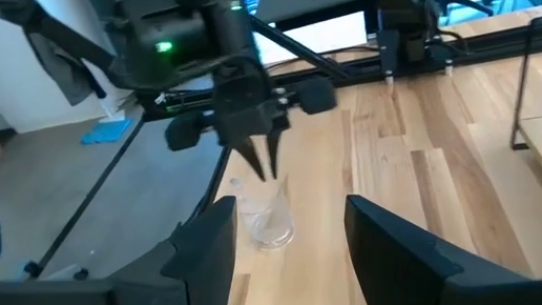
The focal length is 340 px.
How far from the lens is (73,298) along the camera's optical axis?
3.4cm

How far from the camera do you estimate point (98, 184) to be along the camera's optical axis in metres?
2.356

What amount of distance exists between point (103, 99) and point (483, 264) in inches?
130.49

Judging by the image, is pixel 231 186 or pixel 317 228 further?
pixel 231 186

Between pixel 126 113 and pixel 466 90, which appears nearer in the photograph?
pixel 466 90

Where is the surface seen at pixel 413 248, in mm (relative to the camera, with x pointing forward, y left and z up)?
(71, -29, -20)

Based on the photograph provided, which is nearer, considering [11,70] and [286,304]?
[286,304]

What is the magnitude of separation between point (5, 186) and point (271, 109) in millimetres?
3273

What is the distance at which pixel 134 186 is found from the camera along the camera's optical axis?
2.225 meters

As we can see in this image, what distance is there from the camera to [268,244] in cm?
48.0

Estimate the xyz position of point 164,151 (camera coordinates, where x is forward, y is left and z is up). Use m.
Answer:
(2.441, 0.770, 0.004)

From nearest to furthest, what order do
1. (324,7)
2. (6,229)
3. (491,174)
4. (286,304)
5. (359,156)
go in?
(286,304) → (491,174) → (359,156) → (324,7) → (6,229)

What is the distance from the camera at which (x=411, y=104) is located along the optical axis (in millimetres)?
625

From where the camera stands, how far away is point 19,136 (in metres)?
3.482

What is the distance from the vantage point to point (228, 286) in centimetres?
9.1

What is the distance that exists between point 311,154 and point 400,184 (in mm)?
164

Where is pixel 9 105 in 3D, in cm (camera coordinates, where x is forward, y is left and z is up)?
(313.0, 247.5, 44.3)

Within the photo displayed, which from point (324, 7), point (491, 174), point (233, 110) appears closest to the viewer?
point (233, 110)

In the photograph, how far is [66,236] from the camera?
203.4 cm

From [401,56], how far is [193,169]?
5.557 ft

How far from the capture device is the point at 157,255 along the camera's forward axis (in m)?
0.066

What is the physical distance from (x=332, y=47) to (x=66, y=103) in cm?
303.0

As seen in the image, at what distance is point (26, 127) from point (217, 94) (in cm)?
386.6
